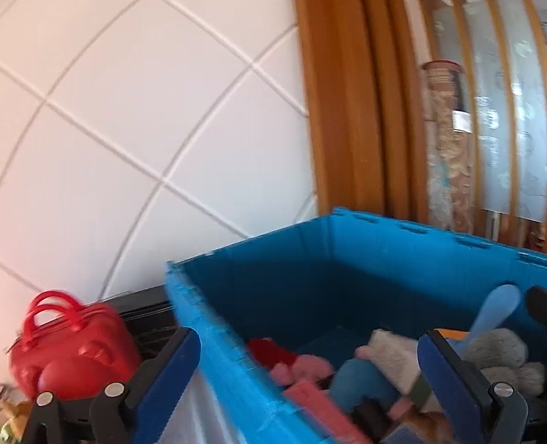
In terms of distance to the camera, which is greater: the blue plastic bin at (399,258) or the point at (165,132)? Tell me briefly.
The point at (165,132).

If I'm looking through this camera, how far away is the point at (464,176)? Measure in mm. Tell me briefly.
Roughly 987 millimetres from the viewpoint.

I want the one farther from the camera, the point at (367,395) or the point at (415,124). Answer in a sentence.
That would be the point at (415,124).

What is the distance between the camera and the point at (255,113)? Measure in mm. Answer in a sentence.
It's 790 millimetres away.

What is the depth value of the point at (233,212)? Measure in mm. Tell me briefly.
Estimated at 819 millimetres.

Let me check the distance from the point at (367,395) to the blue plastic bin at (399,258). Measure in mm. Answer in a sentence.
I get 306 millimetres.

